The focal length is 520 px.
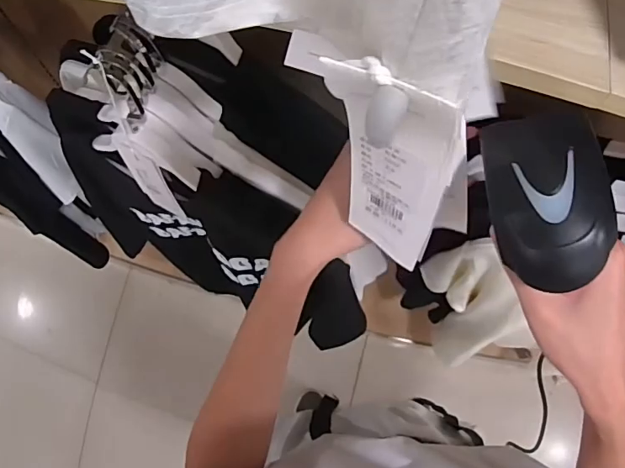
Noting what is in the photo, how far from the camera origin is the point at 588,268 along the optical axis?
253 mm

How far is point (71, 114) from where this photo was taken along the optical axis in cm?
65.8

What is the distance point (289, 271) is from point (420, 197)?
14.0 centimetres

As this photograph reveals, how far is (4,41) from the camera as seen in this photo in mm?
1034

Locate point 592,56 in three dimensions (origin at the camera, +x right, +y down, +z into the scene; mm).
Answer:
(197, -123, 310)

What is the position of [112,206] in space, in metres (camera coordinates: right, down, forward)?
(-0.329, -0.037, 0.801)

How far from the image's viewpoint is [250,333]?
15.36 inches

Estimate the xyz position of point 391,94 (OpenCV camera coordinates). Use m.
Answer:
(0.027, -0.049, 0.175)

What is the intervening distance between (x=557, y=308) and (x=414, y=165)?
0.130 meters

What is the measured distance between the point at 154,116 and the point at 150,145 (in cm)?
3.2

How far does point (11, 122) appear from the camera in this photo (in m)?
0.742

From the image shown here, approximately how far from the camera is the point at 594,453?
12.74 inches

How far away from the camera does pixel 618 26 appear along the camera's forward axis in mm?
317

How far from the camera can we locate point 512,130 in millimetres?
271

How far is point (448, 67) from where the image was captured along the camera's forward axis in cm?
15.8
